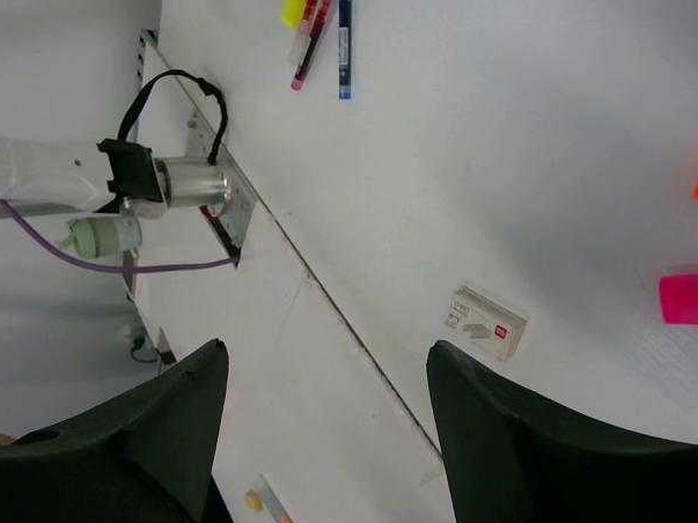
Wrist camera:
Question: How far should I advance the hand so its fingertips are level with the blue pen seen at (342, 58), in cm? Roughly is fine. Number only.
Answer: 33

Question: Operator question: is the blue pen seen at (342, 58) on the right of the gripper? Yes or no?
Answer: yes

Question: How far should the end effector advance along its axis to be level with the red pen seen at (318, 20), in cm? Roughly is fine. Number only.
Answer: 36

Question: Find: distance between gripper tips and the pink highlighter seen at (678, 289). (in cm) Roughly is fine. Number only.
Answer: 20

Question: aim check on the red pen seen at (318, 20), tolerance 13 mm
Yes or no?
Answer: no

